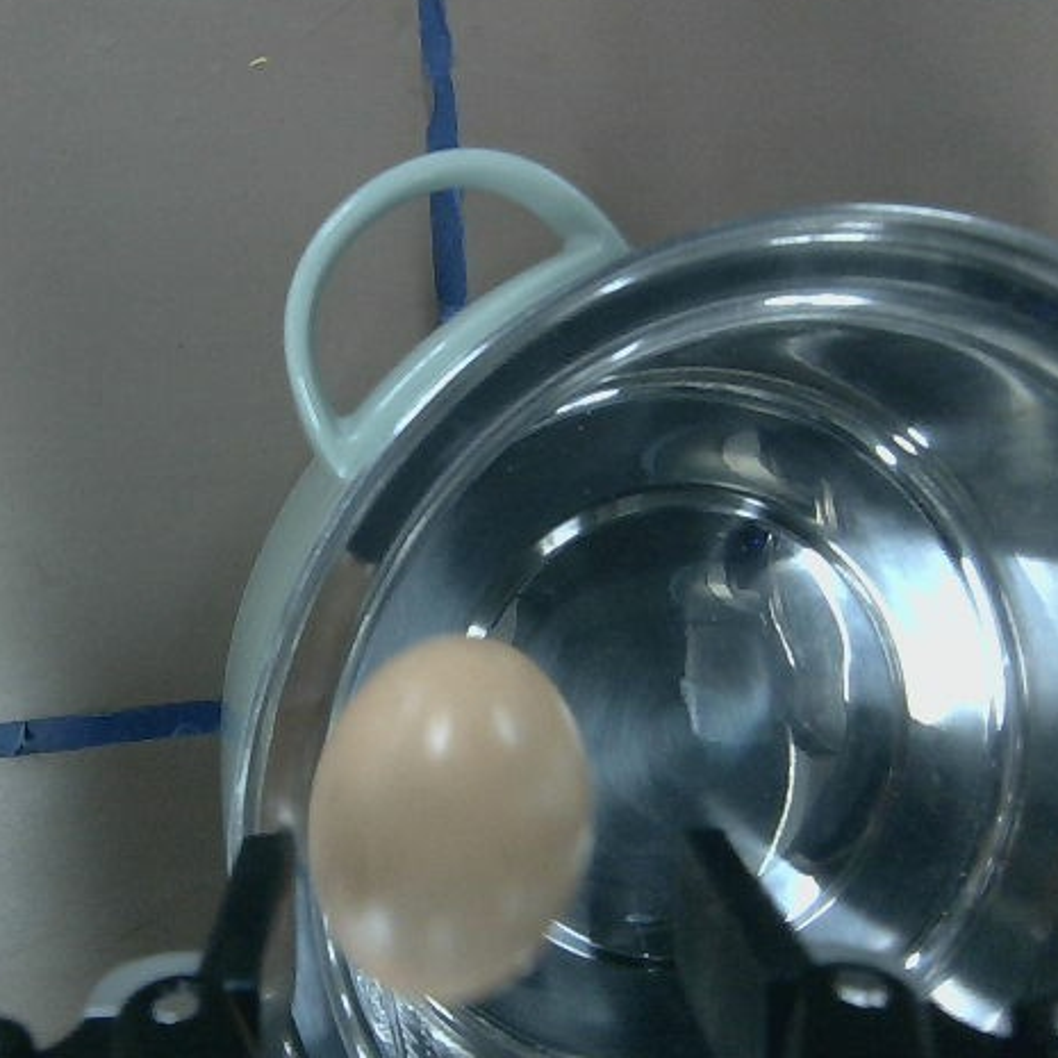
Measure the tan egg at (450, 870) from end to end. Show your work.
Actual size ≈ 7.5 cm
Edge pixels: (450, 638), (450, 1002)
Size in pixels = 1002 - 638 = 364 px
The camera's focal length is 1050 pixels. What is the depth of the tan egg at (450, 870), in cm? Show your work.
Depth = focal length · actual size / size in pixels = 1050 · 7.5 / 364 = 21.6 cm
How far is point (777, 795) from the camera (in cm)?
30.8
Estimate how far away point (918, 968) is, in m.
0.291
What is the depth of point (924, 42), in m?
0.364
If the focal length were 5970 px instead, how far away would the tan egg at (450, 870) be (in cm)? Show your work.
Depth = focal length · actual size / size in pixels = 5970 · 7.5 / 364 = 123.0 cm
